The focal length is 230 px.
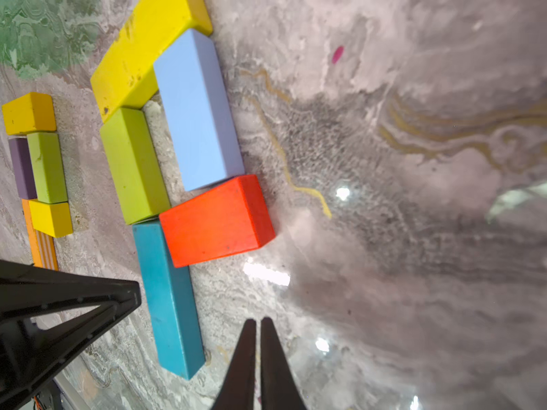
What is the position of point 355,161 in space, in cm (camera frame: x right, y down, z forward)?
(2.9, -1.5, 8.6)

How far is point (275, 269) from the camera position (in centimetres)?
11.1

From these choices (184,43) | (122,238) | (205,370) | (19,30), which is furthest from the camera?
(19,30)

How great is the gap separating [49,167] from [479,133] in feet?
0.964

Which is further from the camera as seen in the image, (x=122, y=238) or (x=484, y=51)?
(x=122, y=238)

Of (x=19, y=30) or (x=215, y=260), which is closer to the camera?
(x=215, y=260)

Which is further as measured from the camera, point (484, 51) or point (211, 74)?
point (211, 74)

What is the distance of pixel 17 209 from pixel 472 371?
1.596 ft

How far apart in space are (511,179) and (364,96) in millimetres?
46

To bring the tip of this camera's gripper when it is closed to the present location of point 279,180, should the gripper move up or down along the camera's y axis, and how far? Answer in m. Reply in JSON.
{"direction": "up", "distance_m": 0.059}

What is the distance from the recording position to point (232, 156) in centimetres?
10.1

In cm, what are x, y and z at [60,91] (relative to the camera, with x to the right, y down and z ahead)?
(-18.6, -9.3, 18.4)

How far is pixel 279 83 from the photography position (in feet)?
0.309

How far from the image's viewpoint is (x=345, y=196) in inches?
3.54

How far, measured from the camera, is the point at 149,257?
134mm

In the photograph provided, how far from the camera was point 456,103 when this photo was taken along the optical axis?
0.071 meters

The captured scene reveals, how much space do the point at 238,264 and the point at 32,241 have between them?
28.3 cm

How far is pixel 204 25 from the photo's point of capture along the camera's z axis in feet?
0.322

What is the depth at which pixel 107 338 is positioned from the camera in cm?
21.7

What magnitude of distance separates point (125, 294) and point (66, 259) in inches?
6.59

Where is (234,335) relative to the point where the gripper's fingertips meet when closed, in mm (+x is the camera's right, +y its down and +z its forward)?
(-16, 20, 35)

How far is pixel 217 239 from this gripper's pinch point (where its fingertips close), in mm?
40

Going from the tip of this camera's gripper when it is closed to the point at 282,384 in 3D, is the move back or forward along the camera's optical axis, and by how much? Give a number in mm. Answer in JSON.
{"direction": "back", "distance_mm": 32}

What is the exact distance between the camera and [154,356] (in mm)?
179

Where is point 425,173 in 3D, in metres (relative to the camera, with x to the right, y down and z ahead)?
(0.048, -0.009, 0.078)

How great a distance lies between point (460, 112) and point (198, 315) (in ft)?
0.507

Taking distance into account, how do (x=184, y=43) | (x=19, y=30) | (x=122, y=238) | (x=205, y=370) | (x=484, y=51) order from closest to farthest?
(x=484, y=51) < (x=184, y=43) < (x=205, y=370) < (x=122, y=238) < (x=19, y=30)
